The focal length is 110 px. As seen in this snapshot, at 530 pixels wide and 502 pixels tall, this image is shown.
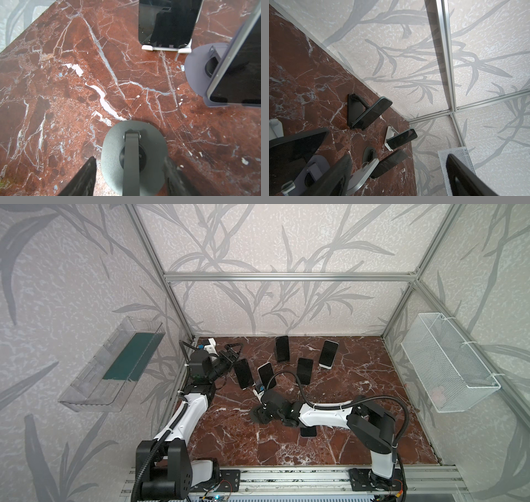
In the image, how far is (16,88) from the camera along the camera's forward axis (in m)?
0.222

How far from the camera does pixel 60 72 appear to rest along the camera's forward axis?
214 mm

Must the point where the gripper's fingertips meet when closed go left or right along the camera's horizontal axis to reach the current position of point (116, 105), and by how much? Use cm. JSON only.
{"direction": "left", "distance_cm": 1.9}

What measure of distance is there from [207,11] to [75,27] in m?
0.260

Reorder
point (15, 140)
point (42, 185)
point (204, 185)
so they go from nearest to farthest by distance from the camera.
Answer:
point (204, 185) → point (42, 185) → point (15, 140)

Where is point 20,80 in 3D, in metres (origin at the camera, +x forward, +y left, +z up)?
(0.228, 0.233, 0.035)

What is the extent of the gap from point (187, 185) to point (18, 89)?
314 mm

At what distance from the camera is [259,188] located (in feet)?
0.371

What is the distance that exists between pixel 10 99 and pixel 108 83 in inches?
8.29

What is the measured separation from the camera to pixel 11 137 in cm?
18.9

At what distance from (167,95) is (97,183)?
5.72 inches

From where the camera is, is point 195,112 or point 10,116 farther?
point 10,116

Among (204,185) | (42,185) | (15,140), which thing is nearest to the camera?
(204,185)

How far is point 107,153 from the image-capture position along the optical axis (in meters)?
0.138

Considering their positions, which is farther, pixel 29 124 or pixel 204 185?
pixel 29 124

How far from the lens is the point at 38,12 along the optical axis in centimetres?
34.5

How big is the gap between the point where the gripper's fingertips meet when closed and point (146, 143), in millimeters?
46

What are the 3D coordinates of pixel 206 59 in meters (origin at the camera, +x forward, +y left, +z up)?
(0.164, -0.112, 0.053)

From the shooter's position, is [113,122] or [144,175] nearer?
[144,175]

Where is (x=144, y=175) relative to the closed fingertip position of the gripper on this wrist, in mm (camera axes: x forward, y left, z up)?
(30, -19, -30)

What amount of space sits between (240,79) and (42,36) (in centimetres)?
36.9

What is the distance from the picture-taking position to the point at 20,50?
0.260 m

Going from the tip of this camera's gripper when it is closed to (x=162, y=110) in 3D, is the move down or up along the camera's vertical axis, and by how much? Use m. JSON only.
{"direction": "up", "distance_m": 0.034}

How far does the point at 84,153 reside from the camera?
15.6cm

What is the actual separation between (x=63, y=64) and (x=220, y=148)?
0.915 feet

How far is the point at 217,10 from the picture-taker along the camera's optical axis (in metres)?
0.188

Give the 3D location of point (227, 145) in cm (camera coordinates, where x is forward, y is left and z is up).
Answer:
(12.9, -11.2, -5.1)
